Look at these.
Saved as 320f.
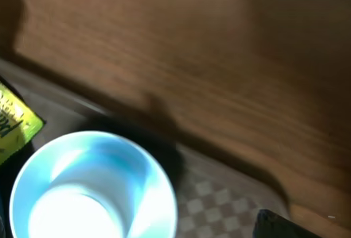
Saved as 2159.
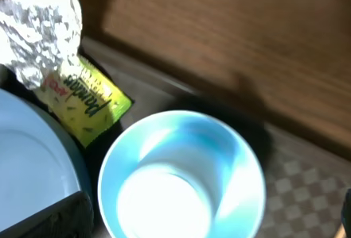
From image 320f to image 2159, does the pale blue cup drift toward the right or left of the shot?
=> right
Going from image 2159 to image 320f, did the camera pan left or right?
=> right
